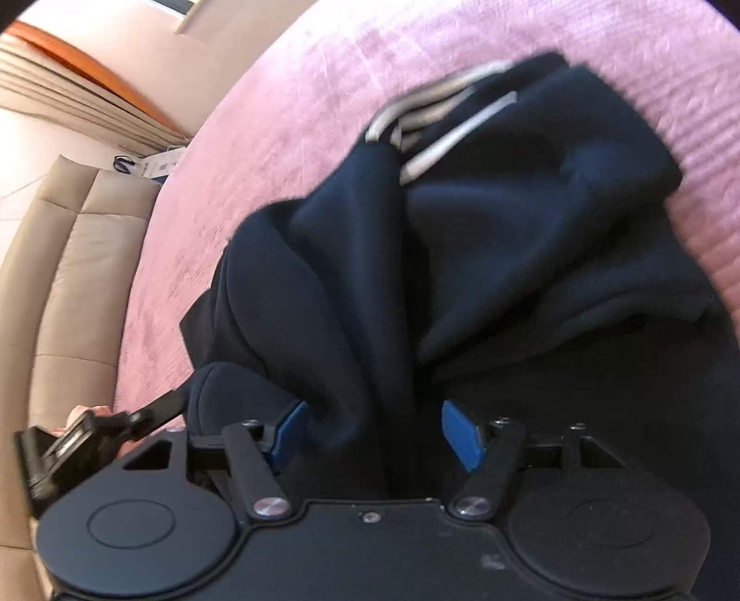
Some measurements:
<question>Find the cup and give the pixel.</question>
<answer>I don't see the cup anywhere in the frame.</answer>
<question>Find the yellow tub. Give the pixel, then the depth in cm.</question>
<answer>I can't tell, because I don't see any yellow tub.</answer>
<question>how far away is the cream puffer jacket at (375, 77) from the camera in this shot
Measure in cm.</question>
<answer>There isn't a cream puffer jacket in this view.</answer>
